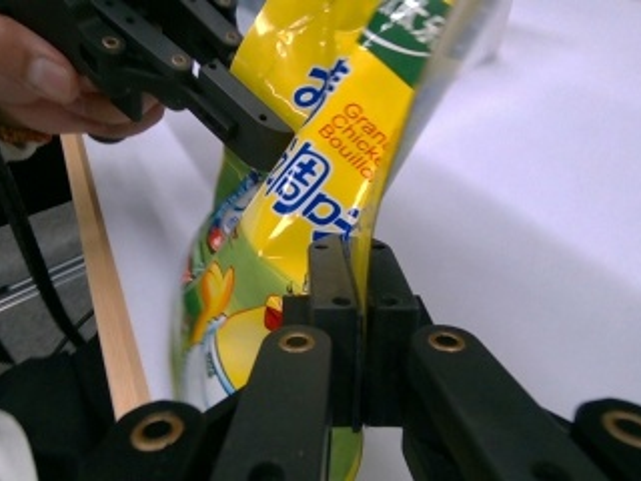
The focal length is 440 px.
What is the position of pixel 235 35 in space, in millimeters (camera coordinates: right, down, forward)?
(-34, -81, 171)

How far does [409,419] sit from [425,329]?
0.054ft

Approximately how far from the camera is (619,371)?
0.553 feet

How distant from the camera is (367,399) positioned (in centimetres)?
7.9

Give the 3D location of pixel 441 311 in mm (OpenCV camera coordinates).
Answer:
(55, 32, 198)

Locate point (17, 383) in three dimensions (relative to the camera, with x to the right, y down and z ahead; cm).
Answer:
(-22.4, 10.6, 31.4)

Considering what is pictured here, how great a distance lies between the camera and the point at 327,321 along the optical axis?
7.6 centimetres

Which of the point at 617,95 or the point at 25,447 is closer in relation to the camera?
the point at 25,447

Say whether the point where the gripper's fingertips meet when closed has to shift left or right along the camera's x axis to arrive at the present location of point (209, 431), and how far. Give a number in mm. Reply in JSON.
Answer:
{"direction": "left", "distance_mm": 20}

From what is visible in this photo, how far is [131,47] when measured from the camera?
0.15 meters

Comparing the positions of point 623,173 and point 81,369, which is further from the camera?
point 81,369

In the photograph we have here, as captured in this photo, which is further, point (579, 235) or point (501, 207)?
point (501, 207)

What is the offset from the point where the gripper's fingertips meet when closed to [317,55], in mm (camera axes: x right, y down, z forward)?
(-7, -71, 39)

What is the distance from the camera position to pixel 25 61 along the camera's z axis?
0.16 meters

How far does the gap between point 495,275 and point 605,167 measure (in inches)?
4.30

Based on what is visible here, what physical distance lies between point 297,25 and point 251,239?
0.08 m

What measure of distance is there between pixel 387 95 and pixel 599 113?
0.798ft

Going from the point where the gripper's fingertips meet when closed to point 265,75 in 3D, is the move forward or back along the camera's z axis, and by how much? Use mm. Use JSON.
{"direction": "forward", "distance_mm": 45}

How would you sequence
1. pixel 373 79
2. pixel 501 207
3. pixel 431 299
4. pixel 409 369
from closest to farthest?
1. pixel 409 369
2. pixel 373 79
3. pixel 431 299
4. pixel 501 207

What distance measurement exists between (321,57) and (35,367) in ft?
1.07

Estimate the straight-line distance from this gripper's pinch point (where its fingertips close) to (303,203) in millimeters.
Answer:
21

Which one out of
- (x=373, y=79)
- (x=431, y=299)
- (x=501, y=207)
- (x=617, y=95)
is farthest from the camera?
(x=617, y=95)

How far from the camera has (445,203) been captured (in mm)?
248

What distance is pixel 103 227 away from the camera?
270 mm

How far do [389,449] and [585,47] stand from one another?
363 millimetres

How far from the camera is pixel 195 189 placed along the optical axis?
286mm

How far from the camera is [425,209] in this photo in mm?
247
